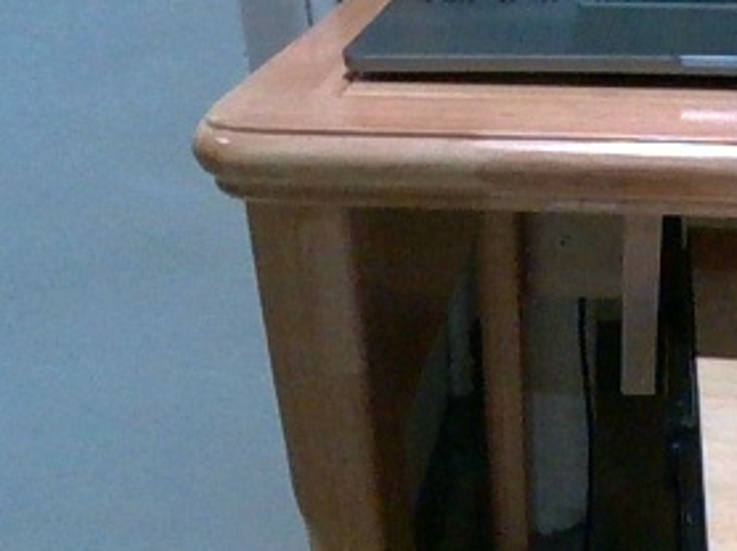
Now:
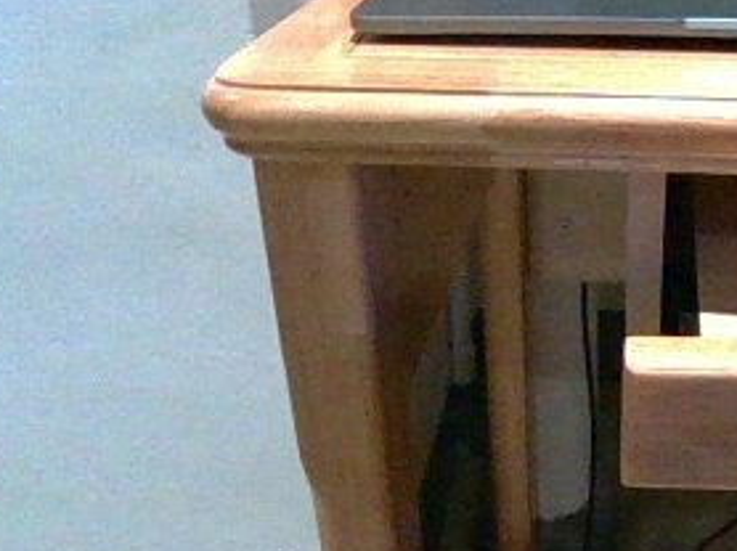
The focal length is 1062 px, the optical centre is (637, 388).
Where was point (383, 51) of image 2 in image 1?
[377, 90]
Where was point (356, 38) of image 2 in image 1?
[350, 76]
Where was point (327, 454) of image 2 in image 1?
[321, 492]
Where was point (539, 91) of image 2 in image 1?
[533, 134]
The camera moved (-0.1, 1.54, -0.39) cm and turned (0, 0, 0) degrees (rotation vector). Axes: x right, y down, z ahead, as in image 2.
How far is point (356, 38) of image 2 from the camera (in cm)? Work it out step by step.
In image 1: (350, 76)
Lens distortion: small
Corrected for the turn = (350, 76) rotated by (0, 0, 0) degrees = (350, 76)
Disparity in y = 76 - 38 = 38 px
Pixels from centre = 76 - 388 = -312 px
Depth = (focal length * move down - pixels from centre * move ahead) / disparity = (1062 * 1.54 - (-312) * (-0.39)) / 38 = (1635.48 - 121.68) / 38 = 1513.8 / 38 = 39.8 cm
